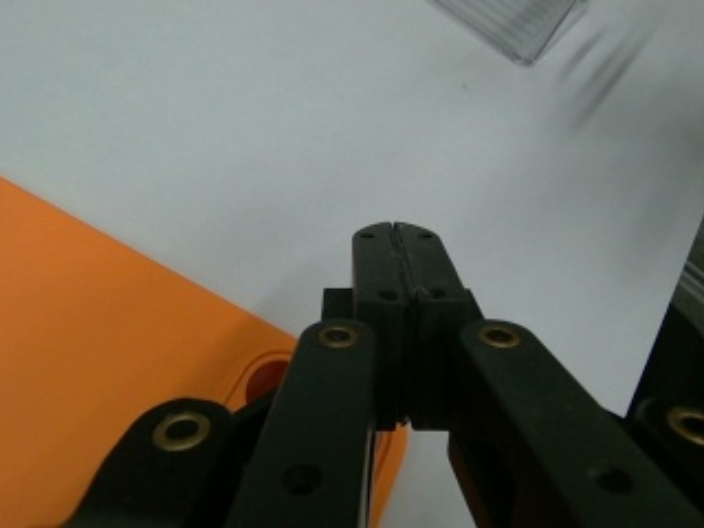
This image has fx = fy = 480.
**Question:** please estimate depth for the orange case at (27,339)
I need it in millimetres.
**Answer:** The depth of the orange case at (27,339) is 115 millimetres.

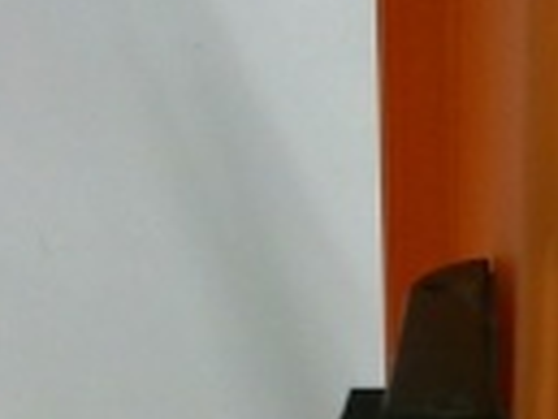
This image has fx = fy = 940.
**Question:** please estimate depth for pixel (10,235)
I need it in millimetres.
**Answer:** The depth of pixel (10,235) is 258 millimetres.

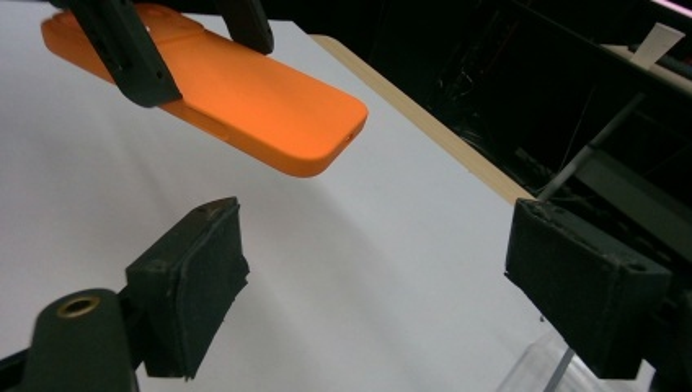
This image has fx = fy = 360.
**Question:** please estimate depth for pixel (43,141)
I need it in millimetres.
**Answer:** The depth of pixel (43,141) is 259 millimetres.

